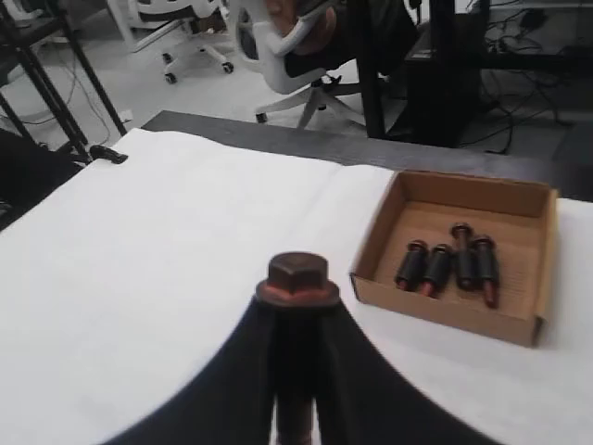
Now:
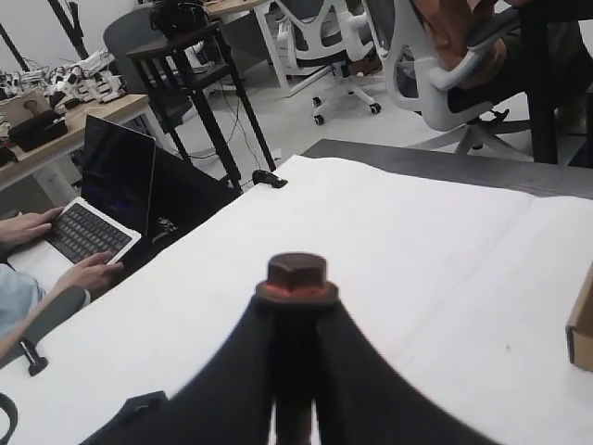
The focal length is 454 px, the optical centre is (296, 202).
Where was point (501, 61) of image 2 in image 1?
[332, 30]
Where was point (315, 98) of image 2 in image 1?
[165, 55]
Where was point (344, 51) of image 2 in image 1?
[189, 7]
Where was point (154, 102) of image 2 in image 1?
out of view
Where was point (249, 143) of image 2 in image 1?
[93, 104]
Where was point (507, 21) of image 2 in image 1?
out of view
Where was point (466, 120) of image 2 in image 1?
[306, 83]
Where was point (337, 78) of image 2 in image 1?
[187, 34]
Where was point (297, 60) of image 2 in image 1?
[140, 14]
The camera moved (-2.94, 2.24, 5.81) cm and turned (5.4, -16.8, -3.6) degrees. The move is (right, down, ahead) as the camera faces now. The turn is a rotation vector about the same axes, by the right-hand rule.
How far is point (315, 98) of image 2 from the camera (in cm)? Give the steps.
Match in image 1: (165, 55)
Lens distortion: small
Corrected for the turn = (165, 55) rotated by (-5.4, 16.8, 3.6) degrees = (311, 102)
Disparity in x = 311 - 315 = -4 px, too small to triangulate
Depth ≈ 328.5 cm
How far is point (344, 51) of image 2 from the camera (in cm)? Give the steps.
Match in image 1: (189, 7)
Lens distortion: small
Corrected for the turn = (189, 7) rotated by (-5.4, 16.8, 3.6) degrees = (336, 58)
Disparity in x = 336 - 344 = -8 px, too small to triangulate
Depth ≈ 269.7 cm
